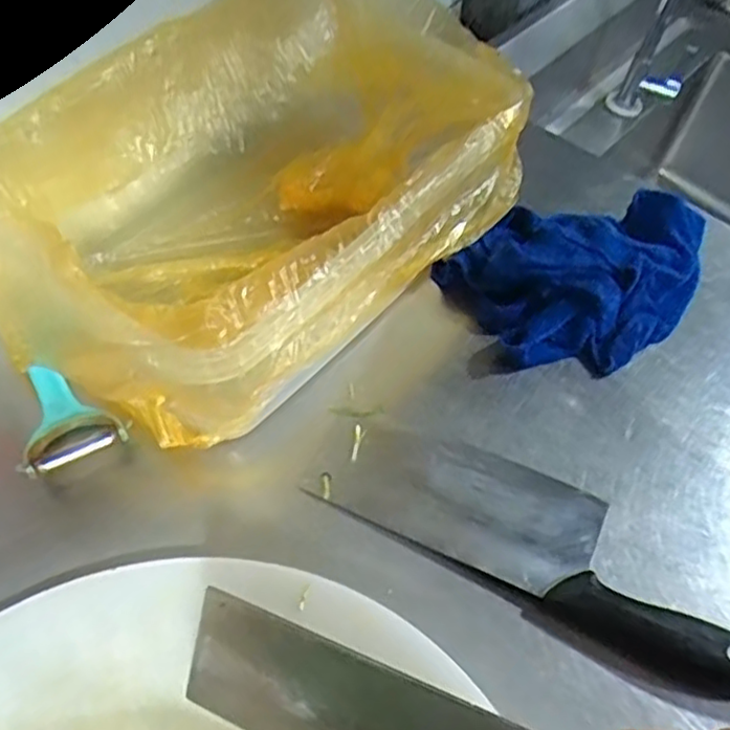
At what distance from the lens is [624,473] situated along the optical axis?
1.513 feet

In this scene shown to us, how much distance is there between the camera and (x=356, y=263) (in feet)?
1.343

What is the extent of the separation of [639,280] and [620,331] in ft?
0.138

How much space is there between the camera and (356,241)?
0.412 metres

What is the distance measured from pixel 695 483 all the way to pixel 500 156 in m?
0.258

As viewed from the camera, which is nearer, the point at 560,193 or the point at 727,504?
the point at 727,504

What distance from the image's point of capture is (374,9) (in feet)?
1.819

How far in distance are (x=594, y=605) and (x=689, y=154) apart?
107.2 cm

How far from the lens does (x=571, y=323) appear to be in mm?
507

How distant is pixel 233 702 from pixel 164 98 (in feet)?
1.288

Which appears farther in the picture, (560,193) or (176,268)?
(560,193)

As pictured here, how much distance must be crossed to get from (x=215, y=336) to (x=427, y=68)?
30.3 cm

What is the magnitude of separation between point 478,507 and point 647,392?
0.160 m

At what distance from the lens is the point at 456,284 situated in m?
0.533

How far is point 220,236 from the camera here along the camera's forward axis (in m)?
0.550

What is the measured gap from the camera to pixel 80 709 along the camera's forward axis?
351 mm

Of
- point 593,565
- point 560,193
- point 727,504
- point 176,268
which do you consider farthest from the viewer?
point 560,193

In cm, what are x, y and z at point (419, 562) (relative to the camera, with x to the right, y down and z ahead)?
(3.3, 11.8, 42.0)

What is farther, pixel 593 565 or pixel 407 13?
pixel 407 13

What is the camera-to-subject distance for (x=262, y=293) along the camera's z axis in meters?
0.377

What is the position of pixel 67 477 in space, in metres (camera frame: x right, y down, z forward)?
(-0.186, 0.071, 0.455)

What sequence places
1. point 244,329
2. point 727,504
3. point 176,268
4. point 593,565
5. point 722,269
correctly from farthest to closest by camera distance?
point 722,269
point 176,268
point 727,504
point 593,565
point 244,329

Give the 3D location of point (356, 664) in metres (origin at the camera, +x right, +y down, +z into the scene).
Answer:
(-0.003, 0.128, 0.301)
